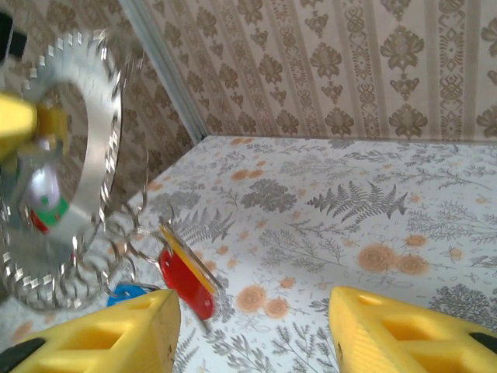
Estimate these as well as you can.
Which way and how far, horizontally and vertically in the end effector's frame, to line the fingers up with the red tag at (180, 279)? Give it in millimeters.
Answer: left by 35 / down by 31
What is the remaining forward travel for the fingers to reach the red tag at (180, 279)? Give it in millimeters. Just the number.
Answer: 45
